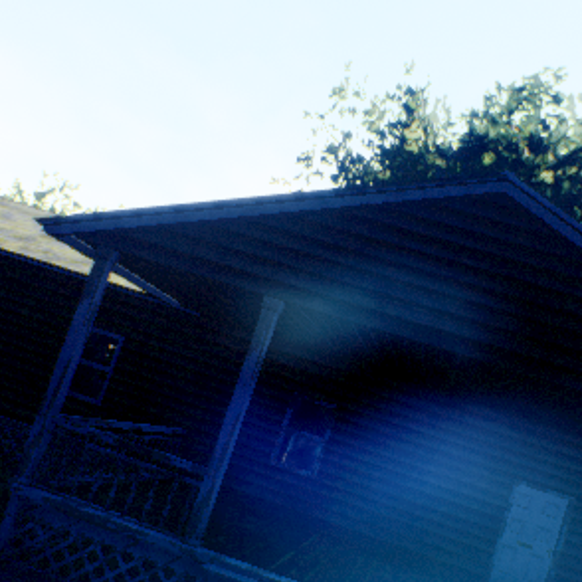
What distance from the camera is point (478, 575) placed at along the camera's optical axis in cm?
1157

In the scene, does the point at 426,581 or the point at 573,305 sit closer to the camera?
the point at 573,305

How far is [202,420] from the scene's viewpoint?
13.6m

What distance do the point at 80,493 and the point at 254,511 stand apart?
4.00m

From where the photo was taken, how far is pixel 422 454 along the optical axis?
12.4 meters

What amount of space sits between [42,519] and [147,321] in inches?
247

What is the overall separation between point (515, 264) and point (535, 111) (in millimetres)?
42944

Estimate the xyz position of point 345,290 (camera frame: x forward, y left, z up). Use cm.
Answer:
(847, -76, -1)

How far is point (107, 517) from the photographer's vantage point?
8280 millimetres

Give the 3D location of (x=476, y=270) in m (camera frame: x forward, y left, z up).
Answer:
(8.16, -2.45, 0.26)

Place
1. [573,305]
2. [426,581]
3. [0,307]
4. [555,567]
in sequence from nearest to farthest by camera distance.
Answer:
[573,305], [426,581], [555,567], [0,307]

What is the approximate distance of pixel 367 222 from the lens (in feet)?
28.4

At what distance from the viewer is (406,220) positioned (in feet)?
28.0

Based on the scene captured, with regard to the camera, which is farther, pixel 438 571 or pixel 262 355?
pixel 438 571

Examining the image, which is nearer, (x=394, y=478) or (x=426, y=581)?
(x=426, y=581)

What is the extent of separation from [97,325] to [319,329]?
260 inches

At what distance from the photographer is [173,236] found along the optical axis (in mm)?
9202

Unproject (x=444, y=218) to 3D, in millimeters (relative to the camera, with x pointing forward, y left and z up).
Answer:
(8437, -2073, 935)

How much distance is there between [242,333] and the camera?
13915 millimetres

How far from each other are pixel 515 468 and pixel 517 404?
210cm

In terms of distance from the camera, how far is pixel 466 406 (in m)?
12.5

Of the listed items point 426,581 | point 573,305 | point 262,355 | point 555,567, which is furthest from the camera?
point 555,567

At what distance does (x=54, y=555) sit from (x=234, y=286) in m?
4.78
